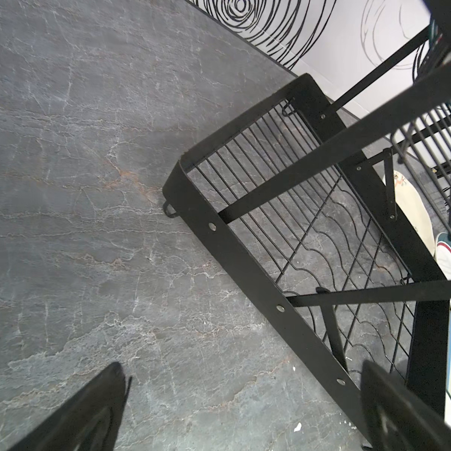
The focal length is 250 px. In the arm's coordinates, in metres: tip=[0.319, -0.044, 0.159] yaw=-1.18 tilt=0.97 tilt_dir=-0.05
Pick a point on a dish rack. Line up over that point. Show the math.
Dish rack: pixel (278, 191)
Where the gripper would land: (144, 354)
Offset right in the image ≈ 0.037 m
Offset up in the image ≈ 0.090 m
Image right, in the arm's axes = (cos(yaw), sin(yaw)) = (cos(-1.18), sin(-1.18)) = (0.381, -0.925)
Image up, in the arm's axes = (-sin(yaw), cos(yaw)) = (0.925, 0.381)
Move = offset right × image right + offset up × image up = 0.037 × (0.381, -0.925) + 0.090 × (0.925, 0.381) = (0.097, 0.000) m
New position = tip + move = (0.319, -0.044) + (0.097, 0.000) = (0.416, -0.044) m
Distance to move = √(0.097² + 0.000²) = 0.097 m
Already lined up (within 0.02 m)? 0.097 ≥ 0.02, so no
